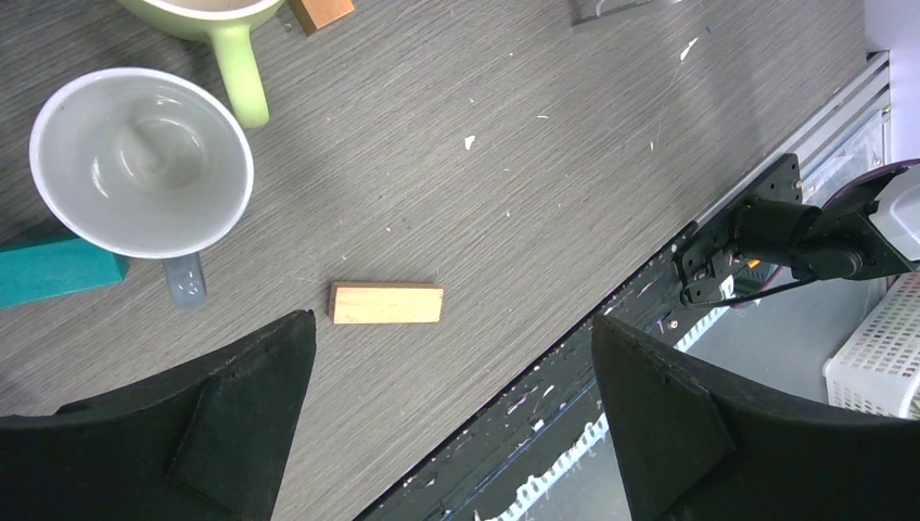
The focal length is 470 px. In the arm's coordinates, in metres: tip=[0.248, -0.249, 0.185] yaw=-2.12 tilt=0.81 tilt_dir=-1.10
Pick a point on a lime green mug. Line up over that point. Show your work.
Lime green mug: pixel (218, 22)
Spot straight below the gripper: (325, 242)
Offset right in the picture ≈ -0.056 m
Offset up in the picture ≈ 0.096 m
Picture right, in the arm's axes = (cos(yaw), sin(yaw)) = (cos(-2.12), sin(-2.12)) = (-0.522, -0.853)
Picture up, in the arm's axes = (-sin(yaw), cos(yaw)) = (0.853, -0.522)
Move = offset right × picture right + offset up × picture up = -0.056 × (-0.522, -0.853) + 0.096 × (0.853, -0.522) = (0.111, -0.002) m
New position = tip + move = (0.248, -0.249) + (0.111, -0.002) = (0.359, -0.251) m
Length of the move = √(0.111² + (-0.002)²) = 0.111 m
Already lined up (within 0.02 m)? 0.111 ≥ 0.02, so no
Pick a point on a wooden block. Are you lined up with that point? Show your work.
Wooden block: pixel (366, 303)
Spot straight below the gripper: (325, 242)
Offset right in the picture ≈ 0.021 m
Offset up in the picture ≈ -0.040 m
Picture right, in the arm's axes = (cos(yaw), sin(yaw)) = (cos(-2.12), sin(-2.12)) = (-0.522, -0.853)
Picture up, in the arm's axes = (-sin(yaw), cos(yaw)) = (0.853, -0.522)
Move = offset right × picture right + offset up × picture up = 0.021 × (-0.522, -0.853) + (-0.040) × (0.853, -0.522) = (-0.045, 0.003) m
New position = tip + move = (0.248, -0.249) + (-0.045, 0.003) = (0.203, -0.246) m
Length of the move = √((-0.045)² + 0.003²) = 0.045 m
Lined up (within 0.02 m)? 0.045 ≥ 0.02, so no
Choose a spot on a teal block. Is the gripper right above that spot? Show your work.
Teal block: pixel (55, 266)
Spot straight below the gripper: (325, 242)
Offset right in the picture ≈ -0.128 m
Offset up in the picture ≈ 0.002 m
Picture right, in the arm's axes = (cos(yaw), sin(yaw)) = (cos(-2.12), sin(-2.12)) = (-0.522, -0.853)
Picture up, in the arm's axes = (-sin(yaw), cos(yaw)) = (0.853, -0.522)
Move = offset right × picture right + offset up × picture up = -0.128 × (-0.522, -0.853) + 0.002 × (0.853, -0.522) = (0.069, 0.108) m
New position = tip + move = (0.248, -0.249) + (0.069, 0.108) = (0.317, -0.141) m
Length of the move = √(0.069² + 0.108²) = 0.128 m
Lined up (within 0.02 m)? 0.128 ≥ 0.02, so no
